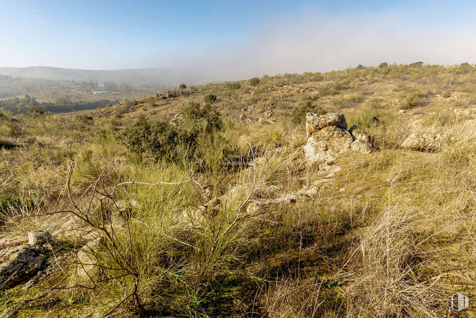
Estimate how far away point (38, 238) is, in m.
1.682
